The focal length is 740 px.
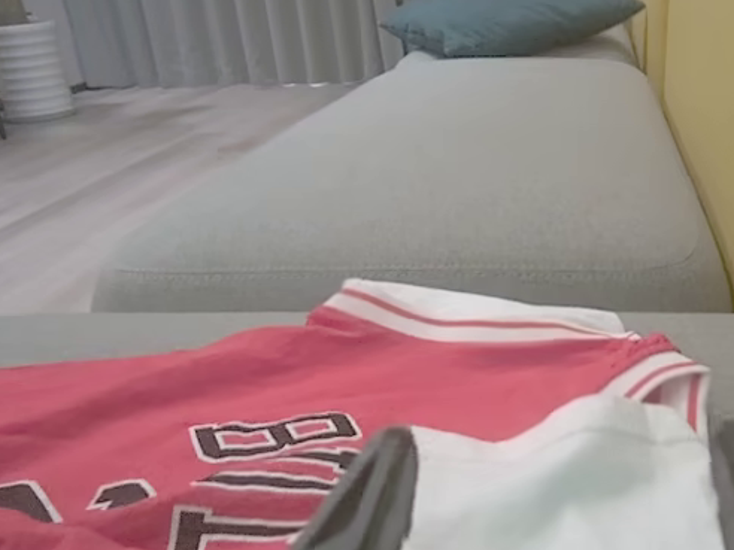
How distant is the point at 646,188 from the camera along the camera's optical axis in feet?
2.285

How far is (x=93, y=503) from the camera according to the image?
0.285 m

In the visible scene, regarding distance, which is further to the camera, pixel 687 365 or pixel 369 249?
pixel 369 249

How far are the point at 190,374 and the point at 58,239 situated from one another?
175.6 cm

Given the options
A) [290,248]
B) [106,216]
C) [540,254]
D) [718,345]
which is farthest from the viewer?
[106,216]

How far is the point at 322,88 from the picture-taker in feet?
12.709

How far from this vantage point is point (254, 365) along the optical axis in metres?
0.353

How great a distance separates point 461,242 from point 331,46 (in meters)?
3.473

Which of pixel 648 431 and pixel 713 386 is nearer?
pixel 648 431

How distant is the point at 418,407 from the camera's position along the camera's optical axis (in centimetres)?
30.9

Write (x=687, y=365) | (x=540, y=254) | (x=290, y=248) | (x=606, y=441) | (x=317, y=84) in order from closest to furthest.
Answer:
(x=606, y=441), (x=687, y=365), (x=540, y=254), (x=290, y=248), (x=317, y=84)

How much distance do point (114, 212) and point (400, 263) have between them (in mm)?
1656

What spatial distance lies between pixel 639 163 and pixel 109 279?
52.8 centimetres

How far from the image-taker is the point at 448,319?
14.21 inches

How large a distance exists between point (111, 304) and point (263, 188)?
0.585ft

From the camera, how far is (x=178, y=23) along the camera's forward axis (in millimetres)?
4110

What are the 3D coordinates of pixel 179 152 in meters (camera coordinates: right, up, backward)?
(-0.593, 0.389, -2.741)

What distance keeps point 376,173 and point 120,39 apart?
380.7 cm

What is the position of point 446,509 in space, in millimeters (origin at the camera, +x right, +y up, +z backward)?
(24, -75, -230)

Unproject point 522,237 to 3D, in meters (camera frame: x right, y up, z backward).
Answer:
(0.129, 0.033, -0.619)

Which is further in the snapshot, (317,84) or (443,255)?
(317,84)

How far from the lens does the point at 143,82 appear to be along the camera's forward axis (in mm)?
4273

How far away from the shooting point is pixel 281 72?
404.8 centimetres
